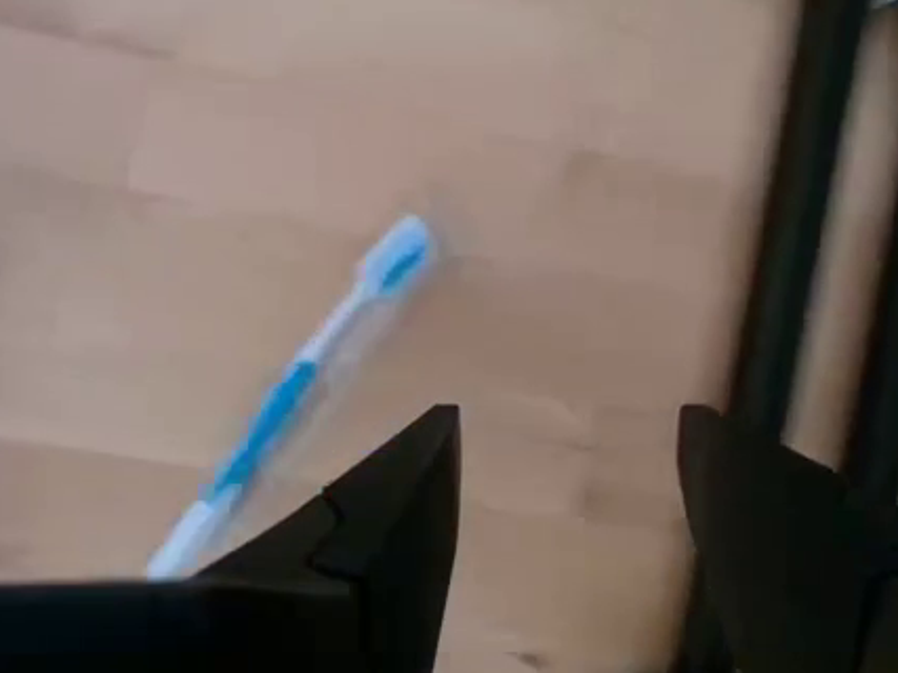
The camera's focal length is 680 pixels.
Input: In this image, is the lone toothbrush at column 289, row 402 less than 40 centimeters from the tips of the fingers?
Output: Yep.
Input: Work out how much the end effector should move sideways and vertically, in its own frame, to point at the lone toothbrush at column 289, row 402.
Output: Left by 9.2 centimeters; down by 6.0 centimeters.
